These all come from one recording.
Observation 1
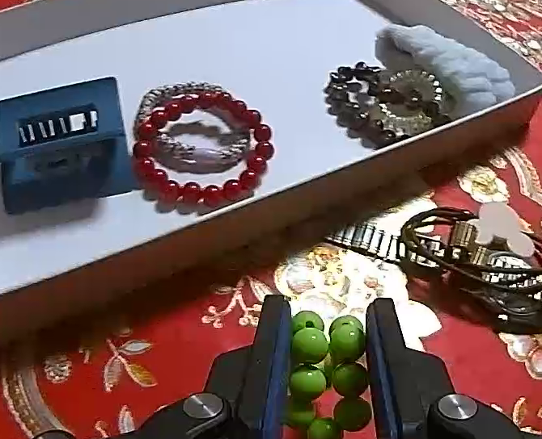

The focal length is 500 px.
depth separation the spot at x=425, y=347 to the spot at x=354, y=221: 0.040 metres
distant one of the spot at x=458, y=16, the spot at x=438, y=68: The spot at x=458, y=16
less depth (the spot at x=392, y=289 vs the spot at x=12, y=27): The spot at x=392, y=289
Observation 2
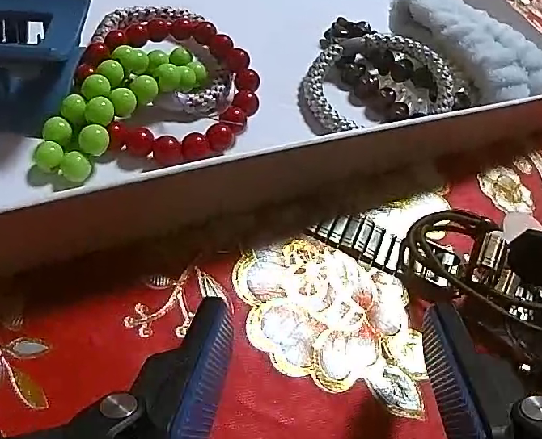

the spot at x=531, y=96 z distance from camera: 0.202 metres
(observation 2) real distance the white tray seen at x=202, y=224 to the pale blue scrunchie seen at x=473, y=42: 0.145 metres
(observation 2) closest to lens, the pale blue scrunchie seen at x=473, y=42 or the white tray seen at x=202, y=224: The white tray
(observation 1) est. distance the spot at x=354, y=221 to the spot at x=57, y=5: 0.233 metres
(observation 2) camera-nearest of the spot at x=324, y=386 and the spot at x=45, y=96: The spot at x=324, y=386
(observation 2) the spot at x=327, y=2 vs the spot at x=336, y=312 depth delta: 0.109 metres
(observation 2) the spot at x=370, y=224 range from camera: 0.168 metres
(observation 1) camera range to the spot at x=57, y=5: 0.282 metres
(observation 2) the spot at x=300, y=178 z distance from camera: 0.152 metres
